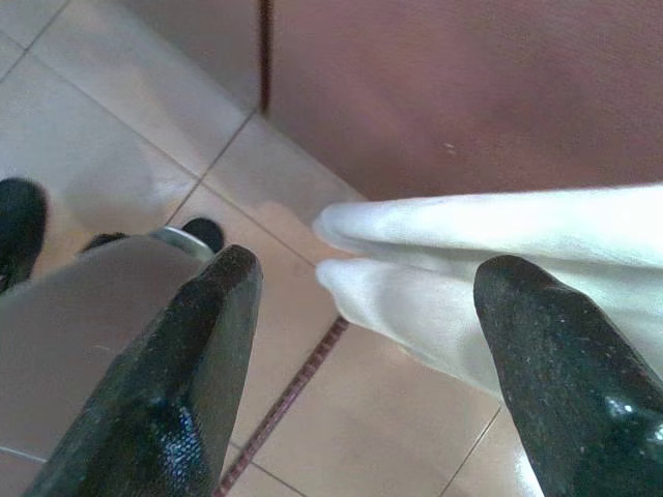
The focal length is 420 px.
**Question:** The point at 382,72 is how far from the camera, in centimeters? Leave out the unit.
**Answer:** 27.4

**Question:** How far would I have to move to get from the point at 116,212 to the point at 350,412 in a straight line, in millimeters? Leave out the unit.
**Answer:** 470

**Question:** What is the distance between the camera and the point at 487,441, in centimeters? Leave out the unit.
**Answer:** 70.1

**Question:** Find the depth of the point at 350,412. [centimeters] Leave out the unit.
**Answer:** 65.9

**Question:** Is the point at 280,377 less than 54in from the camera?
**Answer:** Yep.

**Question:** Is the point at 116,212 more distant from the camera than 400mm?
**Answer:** Yep.

